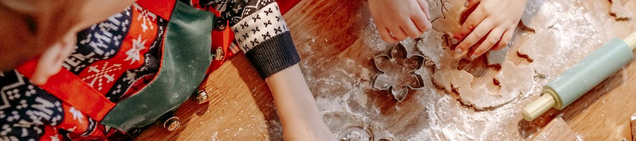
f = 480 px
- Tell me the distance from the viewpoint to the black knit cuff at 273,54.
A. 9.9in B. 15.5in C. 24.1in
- C.
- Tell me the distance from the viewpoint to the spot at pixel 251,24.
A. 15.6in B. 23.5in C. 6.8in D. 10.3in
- B.
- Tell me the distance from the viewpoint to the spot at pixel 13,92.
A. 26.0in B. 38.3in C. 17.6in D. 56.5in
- C.
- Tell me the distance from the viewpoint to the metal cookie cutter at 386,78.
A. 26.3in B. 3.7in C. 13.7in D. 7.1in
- A.
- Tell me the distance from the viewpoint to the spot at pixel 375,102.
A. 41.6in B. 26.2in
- B.
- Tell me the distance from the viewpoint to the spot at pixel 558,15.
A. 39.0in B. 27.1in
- B.
